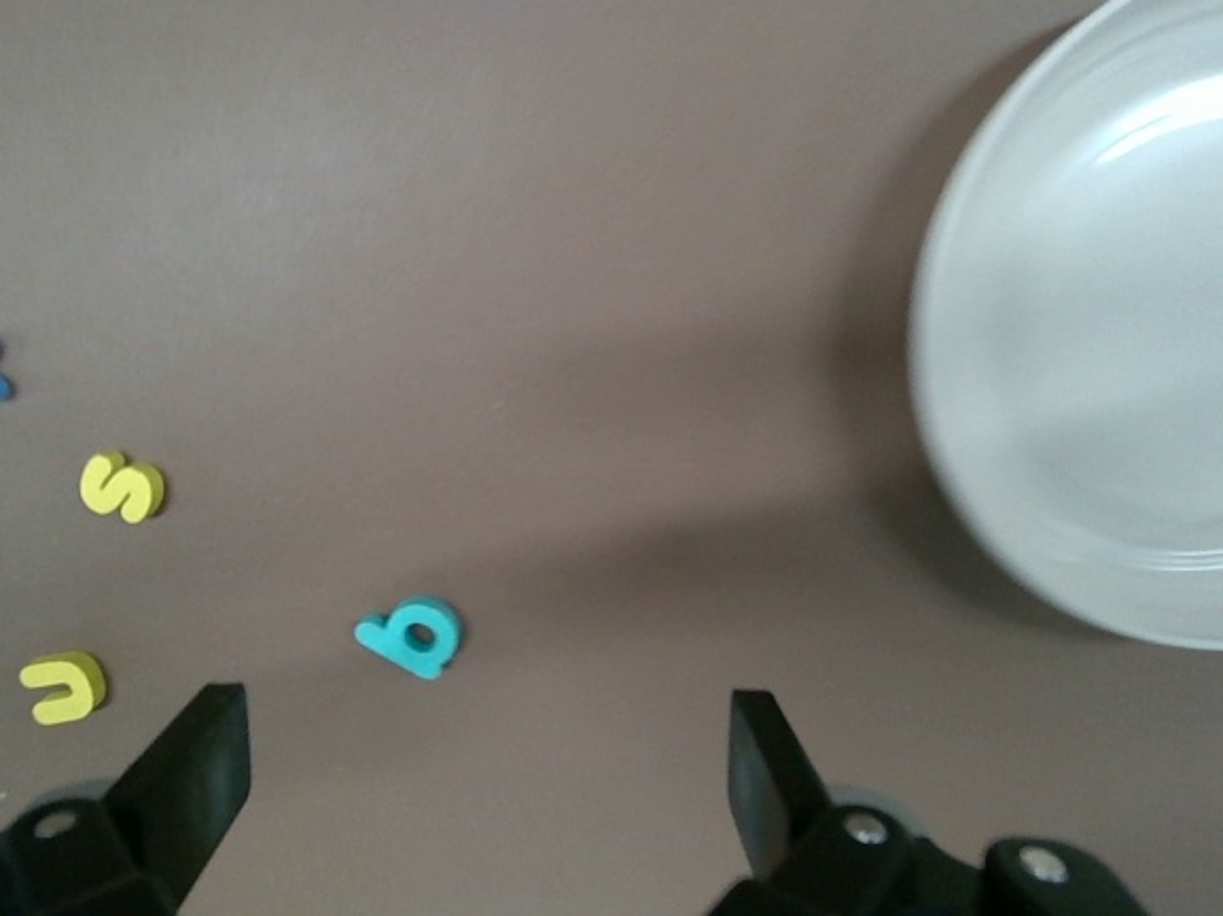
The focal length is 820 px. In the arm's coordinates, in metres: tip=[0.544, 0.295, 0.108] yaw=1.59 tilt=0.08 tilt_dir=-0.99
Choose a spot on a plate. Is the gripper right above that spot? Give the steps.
Plate: pixel (1069, 270)
Where the gripper would land: (538, 535)
Offset right in the picture: about 0.162 m
Offset up in the picture: about 0.086 m
Picture right, in the arm's axes = (cos(yaw), sin(yaw)) = (cos(1.59), sin(1.59)) = (-0.019, 1.000)
Picture up, in the arm's axes = (-sin(yaw), cos(yaw)) = (-1.000, -0.019)
Move = offset right * picture right + offset up * picture up = 0.162 * (-0.019, 1.000) + 0.086 * (-1.000, -0.019) = (-0.089, 0.160) m
Target = tip + move = (0.544, 0.295) + (-0.089, 0.160) = (0.455, 0.455) m
Distance to move = sqrt((-0.089)^2 + 0.160^2) = 0.183 m
Lined up (within 0.02 m)? 0.183 >= 0.02, so no
